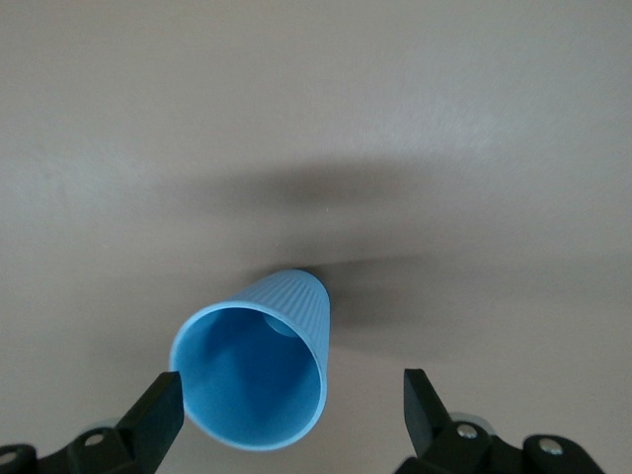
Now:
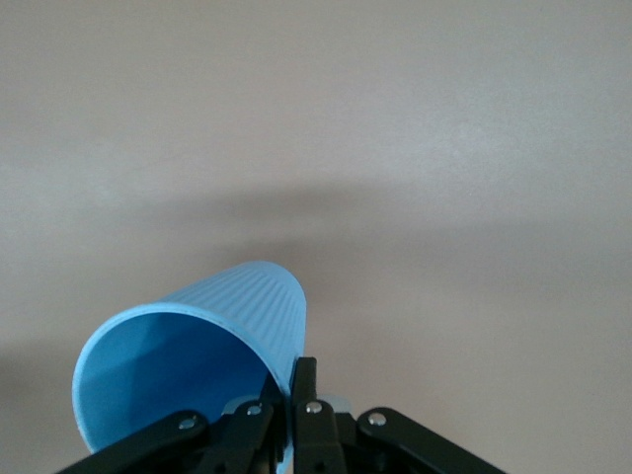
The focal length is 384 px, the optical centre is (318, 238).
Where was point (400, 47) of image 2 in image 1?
[220, 16]
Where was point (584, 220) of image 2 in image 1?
[476, 243]
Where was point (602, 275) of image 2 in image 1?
[505, 315]
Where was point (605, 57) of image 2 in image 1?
[490, 17]
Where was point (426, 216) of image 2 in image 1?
[273, 239]
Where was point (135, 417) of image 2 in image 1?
moved
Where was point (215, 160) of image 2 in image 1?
[21, 171]
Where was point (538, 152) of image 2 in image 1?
[410, 151]
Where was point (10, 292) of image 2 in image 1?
out of view
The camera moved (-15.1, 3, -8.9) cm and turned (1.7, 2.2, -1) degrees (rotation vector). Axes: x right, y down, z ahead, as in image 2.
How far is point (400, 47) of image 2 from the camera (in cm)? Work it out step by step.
Same point in image 1: (220, 16)
Lens distortion: small
Corrected for the turn = (220, 16) rotated by (-1.7, -2.2, 1) degrees = (210, 27)
Disparity in x = 210 - 400 = -190 px
Pixels from centre = 210 - 318 = -108 px
Depth = (focal length * move right - pixels from centre * move ahead) / disparity = (384 * (-15.1) - (-108) * (-8.9)) / (-190) = (-5798.4 - 961.2) / (-190) = -6759.6 / (-190) = 35.6 cm
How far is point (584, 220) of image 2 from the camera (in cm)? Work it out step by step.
Same point in image 1: (476, 243)
Lens distortion: small
Corrected for the turn = (476, 243) rotated by (-1.7, -2.2, 1) degrees = (459, 257)
Disparity in x = 459 - 584 = -125 px
Pixels from centre = 459 - 318 = 141 px
Depth = (focal length * move right - pixels from centre * move ahead) / disparity = (384 * (-15.1) - 141 * (-8.9)) / (-125) = (-5798.4 - (-1254.9)) / (-125) = -4543.5 / (-125) = 36.3 cm
